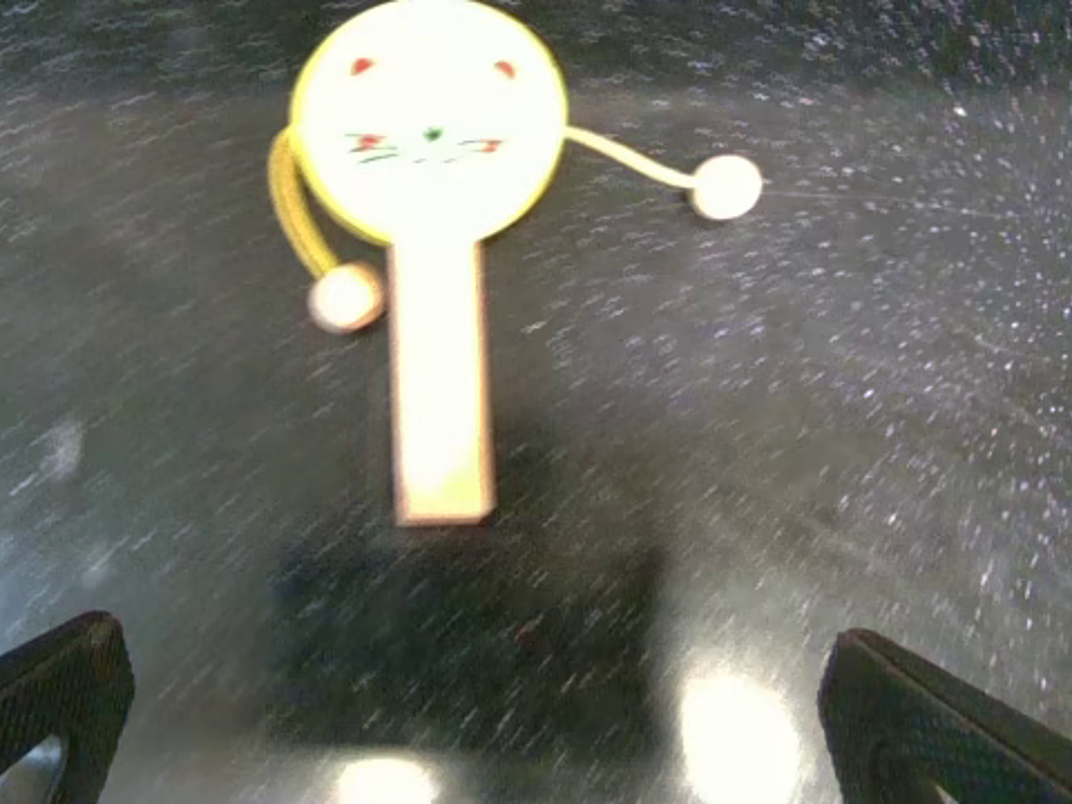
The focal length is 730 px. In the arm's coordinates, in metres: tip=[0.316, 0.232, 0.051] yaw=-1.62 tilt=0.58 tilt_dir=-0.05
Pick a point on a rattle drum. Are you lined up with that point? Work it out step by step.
Rattle drum: at (443, 291)
Going straight down, the gripper lands at: (479, 585)
Offset right in the picture ≈ -0.008 m
Offset up in the picture ≈ 0.054 m
Picture right, in the arm's axes = (cos(yaw), sin(yaw)) = (cos(-1.62), sin(-1.62)) = (-0.049, -0.999)
Picture up, in the arm's axes = (-sin(yaw), cos(yaw)) = (0.999, -0.049)
Move = offset right × picture right + offset up × picture up = -0.008 × (-0.049, -0.999) + 0.054 × (0.999, -0.049) = (0.054, 0.005) m
New position = tip + move = (0.316, 0.232) + (0.054, 0.005) = (0.370, 0.237) m
Length of the move = √(0.054² + 0.005²) = 0.054 m
Lined up (within 0.02 m)? 0.054 ≥ 0.02, so no
